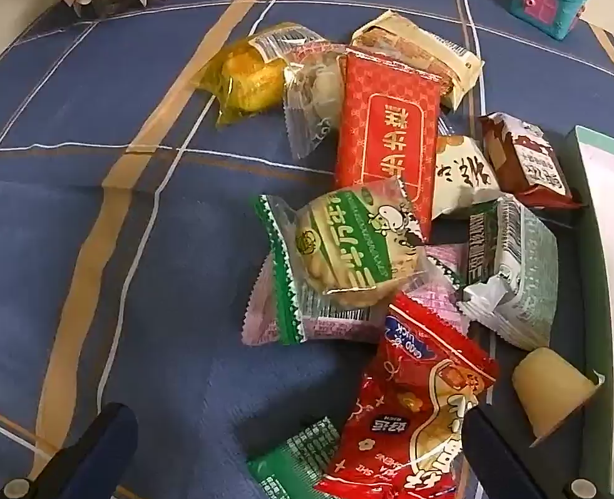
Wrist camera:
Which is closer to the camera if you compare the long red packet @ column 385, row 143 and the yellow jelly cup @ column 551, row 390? The yellow jelly cup, I think.
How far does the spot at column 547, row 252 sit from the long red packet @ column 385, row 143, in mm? Just about 118 mm.
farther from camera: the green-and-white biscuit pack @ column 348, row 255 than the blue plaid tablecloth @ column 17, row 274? No
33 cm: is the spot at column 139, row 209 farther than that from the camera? No
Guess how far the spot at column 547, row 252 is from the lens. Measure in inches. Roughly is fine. Estimated at 8 in.
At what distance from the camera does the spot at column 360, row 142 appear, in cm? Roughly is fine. I'd estimate 22 cm.
